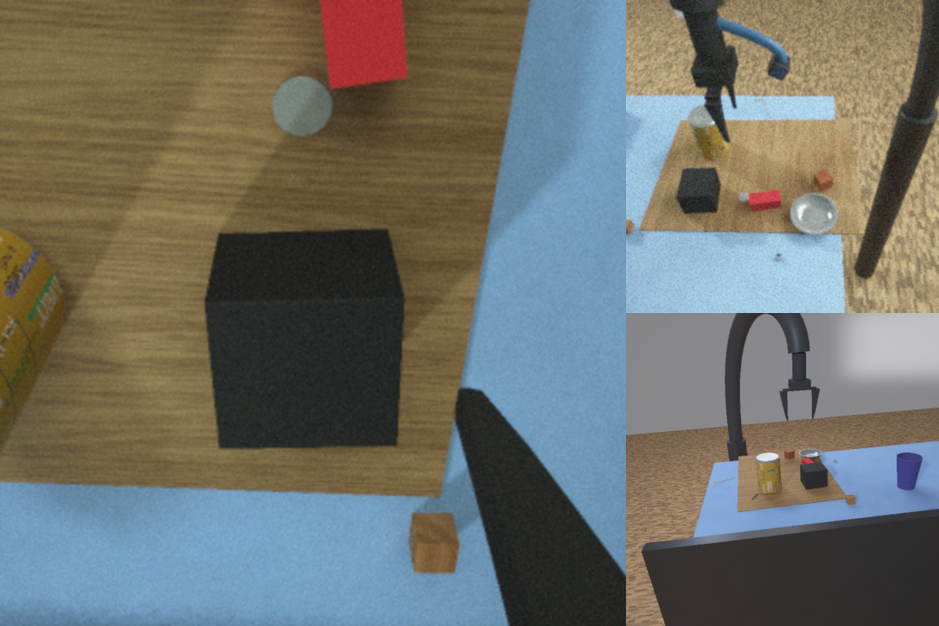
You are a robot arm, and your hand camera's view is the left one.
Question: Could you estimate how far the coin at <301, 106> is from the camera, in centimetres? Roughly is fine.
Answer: 29 centimetres

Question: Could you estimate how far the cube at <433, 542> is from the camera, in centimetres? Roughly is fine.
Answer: 39 centimetres

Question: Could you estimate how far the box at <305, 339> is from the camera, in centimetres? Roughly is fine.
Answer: 28 centimetres

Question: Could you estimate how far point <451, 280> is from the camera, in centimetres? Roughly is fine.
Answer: 34 centimetres

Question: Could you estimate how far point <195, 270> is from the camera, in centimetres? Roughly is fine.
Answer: 33 centimetres

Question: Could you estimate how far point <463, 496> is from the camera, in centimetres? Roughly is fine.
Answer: 40 centimetres

